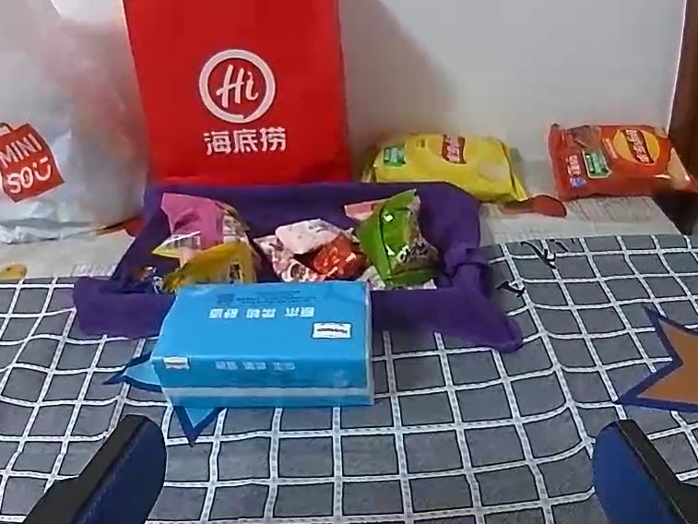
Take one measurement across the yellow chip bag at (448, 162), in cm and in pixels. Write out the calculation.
True size ~ 16.6 cm
Endpoints: (377, 150), (515, 174)
Size in the image = sqrt((515 - 377)**2 + (174 - 150)**2) = 140 px
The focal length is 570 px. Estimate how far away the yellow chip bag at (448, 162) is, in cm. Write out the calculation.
Distance = focal length * true size / size in the image = 570 * 16.6 / 140 = 67.6 cm
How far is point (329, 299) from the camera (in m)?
0.416
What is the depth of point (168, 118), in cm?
59.8
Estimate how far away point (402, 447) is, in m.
0.374
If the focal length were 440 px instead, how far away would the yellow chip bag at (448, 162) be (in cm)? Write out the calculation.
Distance = focal length * true size / size in the image = 440 * 16.6 / 140 = 52.2 cm
